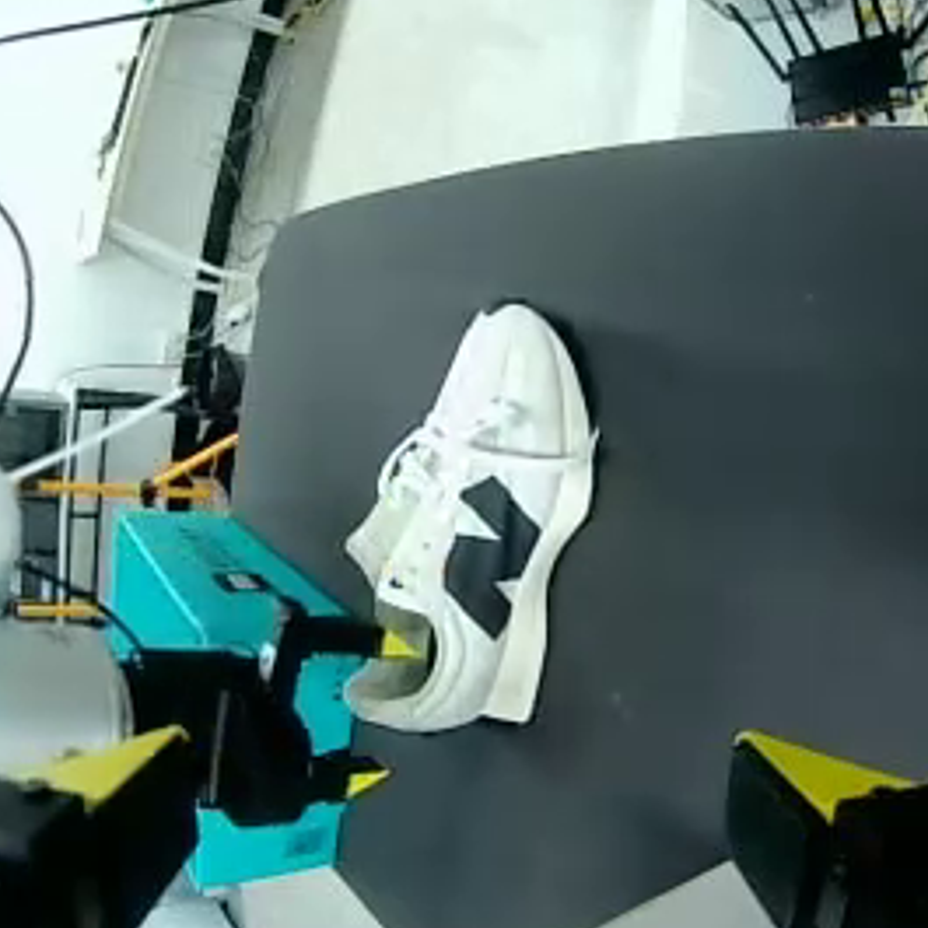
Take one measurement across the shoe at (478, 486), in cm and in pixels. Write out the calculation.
True size ~ 28.1 cm
Edge pixels: (411, 730), (529, 308)
Size in pixels = sqrt((529 - 411)**2 + (730 - 308)**2) = 438 px
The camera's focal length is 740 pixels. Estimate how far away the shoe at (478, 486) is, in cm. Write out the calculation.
Depth = focal length * true size / size in pixels = 740 * 28.1 / 438 = 47.5 cm
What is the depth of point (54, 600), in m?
2.661
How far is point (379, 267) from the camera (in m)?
0.688
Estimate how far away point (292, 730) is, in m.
0.355
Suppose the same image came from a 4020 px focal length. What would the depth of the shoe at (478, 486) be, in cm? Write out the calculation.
Depth = focal length * true size / size in pixels = 4020 * 28.1 / 438 = 257.9 cm
